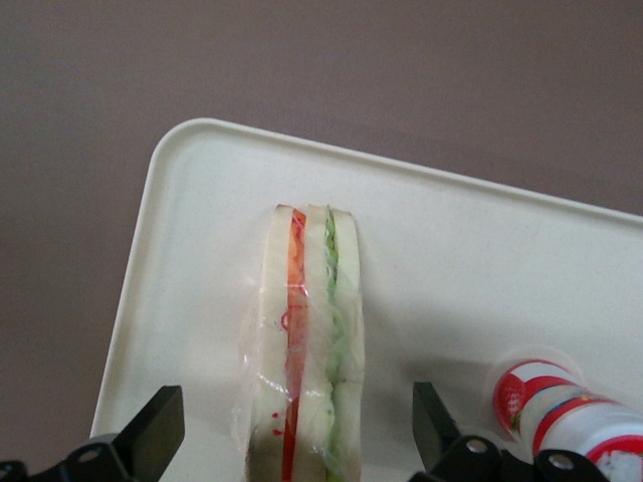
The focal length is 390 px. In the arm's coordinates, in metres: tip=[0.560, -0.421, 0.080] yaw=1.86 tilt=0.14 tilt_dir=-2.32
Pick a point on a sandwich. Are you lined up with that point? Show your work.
Sandwich: at (306, 342)
Where the gripper would land: (295, 371)
Error right in the picture ≈ 0.006 m
Error up in the picture ≈ 0.012 m
Picture right, in the arm's axes = (cos(yaw), sin(yaw)) = (cos(1.86), sin(1.86)) = (-0.285, 0.958)
Picture up, in the arm's axes = (-sin(yaw), cos(yaw)) = (-0.958, -0.285)
Move = error right × picture right + error up × picture up = 0.006 × (-0.285, 0.958) + 0.012 × (-0.958, -0.285) = (-0.013, 0.002) m
Goal = tip + move = (0.560, -0.421) + (-0.013, 0.002) = (0.547, -0.419) m
Length of the move = √((-0.013)² + 0.002²) = 0.013 m
Lined up (within 0.02 m)? 0.013 < 0.02, so yes
